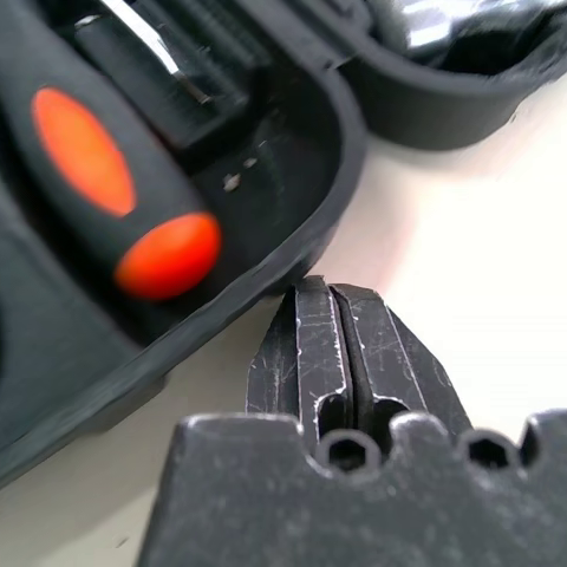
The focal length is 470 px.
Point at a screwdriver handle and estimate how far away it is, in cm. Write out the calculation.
Pixel: (117, 190)
Edges: (31, 168), (123, 100)
Size in the image = sqrt((123 - 31)^2 + (168 - 100)^2) = 114 px
Physical size ≈ 2.4 cm
Distance from the camera = focal length * physical size / size in the image = 470 * 2.4 / 114 = 9.9 cm
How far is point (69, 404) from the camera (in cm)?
8.1
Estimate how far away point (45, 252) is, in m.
0.091
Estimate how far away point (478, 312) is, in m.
0.108
